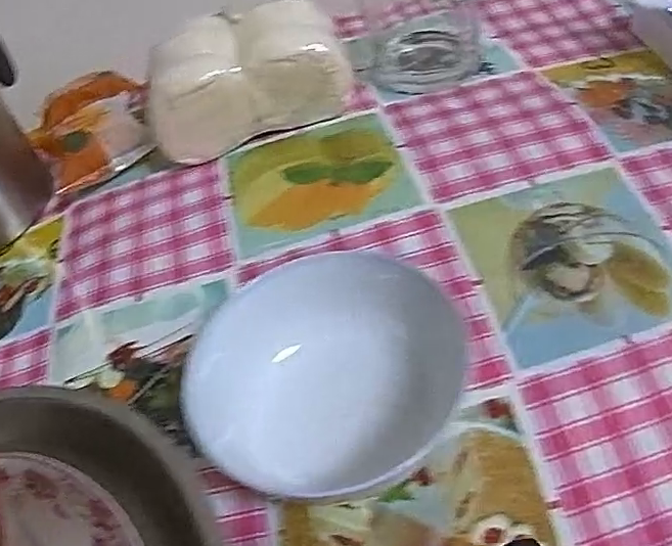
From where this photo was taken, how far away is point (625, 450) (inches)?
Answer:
9.5 in.
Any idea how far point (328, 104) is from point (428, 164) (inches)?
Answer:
3.7 in.
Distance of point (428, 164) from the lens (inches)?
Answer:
15.1 in.
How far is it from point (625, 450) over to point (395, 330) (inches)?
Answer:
4.5 in.
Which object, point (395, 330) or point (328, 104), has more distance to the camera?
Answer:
Point (328, 104).
